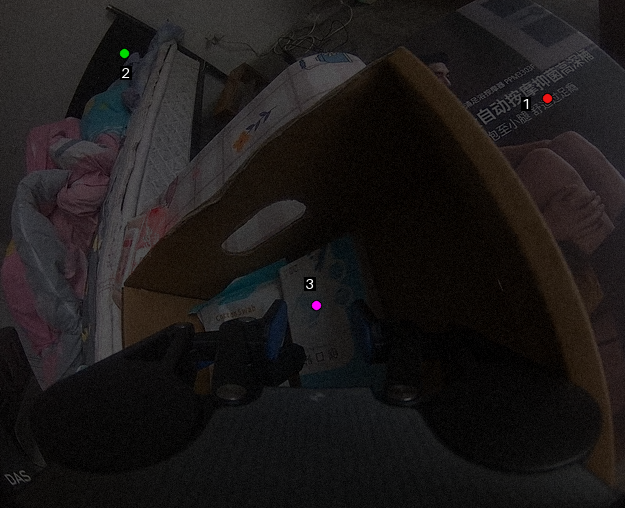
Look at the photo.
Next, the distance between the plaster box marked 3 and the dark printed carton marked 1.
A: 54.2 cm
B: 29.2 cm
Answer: B
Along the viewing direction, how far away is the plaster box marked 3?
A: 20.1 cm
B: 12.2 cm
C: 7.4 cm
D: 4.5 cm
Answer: A
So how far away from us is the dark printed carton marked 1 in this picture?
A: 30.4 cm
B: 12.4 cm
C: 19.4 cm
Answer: C
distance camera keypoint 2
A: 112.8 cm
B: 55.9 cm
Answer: A
